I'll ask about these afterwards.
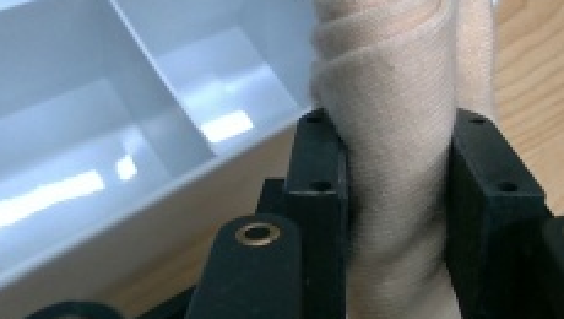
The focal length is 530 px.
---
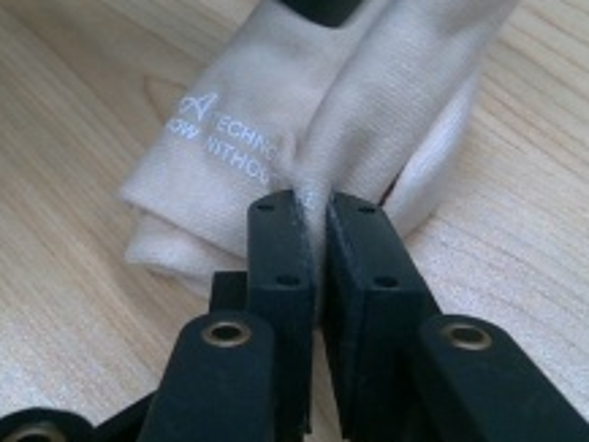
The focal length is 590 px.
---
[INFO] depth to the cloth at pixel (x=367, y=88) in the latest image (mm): 92
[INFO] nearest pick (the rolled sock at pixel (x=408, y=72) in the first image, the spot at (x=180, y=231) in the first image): rolled sock at pixel (x=408, y=72) in the first image
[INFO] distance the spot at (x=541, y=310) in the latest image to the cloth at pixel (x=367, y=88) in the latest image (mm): 57
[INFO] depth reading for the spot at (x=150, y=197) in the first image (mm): 120
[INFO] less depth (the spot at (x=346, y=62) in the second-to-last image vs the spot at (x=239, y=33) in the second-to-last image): spot at (x=346, y=62) in the second-to-last image
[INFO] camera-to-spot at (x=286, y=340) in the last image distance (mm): 74
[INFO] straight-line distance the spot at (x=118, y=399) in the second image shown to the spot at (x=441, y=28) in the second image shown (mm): 85
